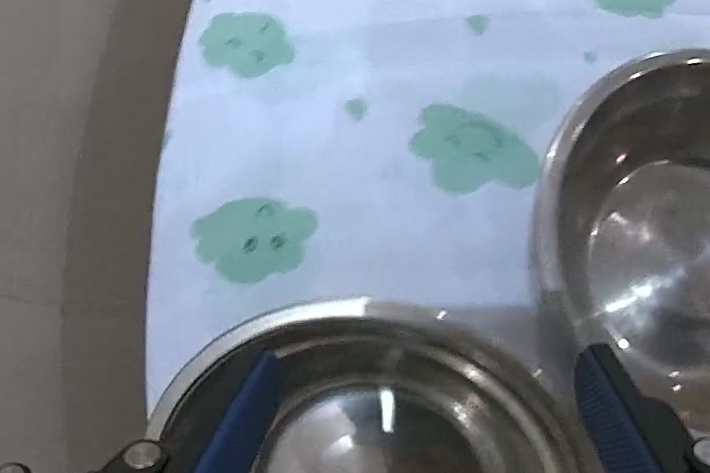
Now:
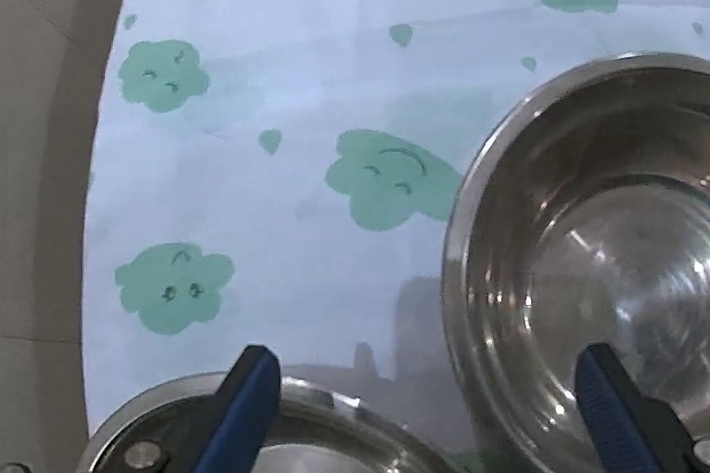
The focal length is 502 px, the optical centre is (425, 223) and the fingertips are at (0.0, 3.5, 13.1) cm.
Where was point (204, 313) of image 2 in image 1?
[285, 264]
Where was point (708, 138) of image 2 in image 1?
out of view
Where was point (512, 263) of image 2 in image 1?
[579, 227]
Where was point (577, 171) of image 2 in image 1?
[631, 151]
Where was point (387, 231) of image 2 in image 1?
[465, 194]
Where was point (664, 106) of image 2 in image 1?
[709, 97]
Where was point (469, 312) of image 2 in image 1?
[549, 267]
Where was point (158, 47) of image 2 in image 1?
[241, 19]
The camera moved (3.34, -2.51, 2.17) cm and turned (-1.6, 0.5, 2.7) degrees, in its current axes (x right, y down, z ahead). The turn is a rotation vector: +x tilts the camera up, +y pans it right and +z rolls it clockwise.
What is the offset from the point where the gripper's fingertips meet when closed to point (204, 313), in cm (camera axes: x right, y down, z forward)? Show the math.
In image 1: (285, 264)
Lens distortion: too large to triangulate
Depth ≈ 21.5 cm
Right of the camera ≈ -10.3 cm
Down from the camera ≈ 4.2 cm
From the fingertips = (right, down, depth) − fingertips = (-10.3, 4.2, 21.5) − (0.0, 3.5, 13.1) = (-10.3, 0.7, 8.4) cm
If I closed now, would that point be between the fingertips? no
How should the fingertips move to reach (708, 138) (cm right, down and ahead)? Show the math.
In image 1: out of view, so can't triangulate
Depth ≈ 18.9 cm
Right of the camera ≈ 12.2 cm
Down from the camera ≈ -3.7 cm
From the fingertips = (right, down, depth) − fingertips = (12.2, -3.7, 18.9) − (0.0, 3.5, 13.1) = (12.2, -7.2, 5.8) cm
If I closed now, would that point be between the fingertips? no
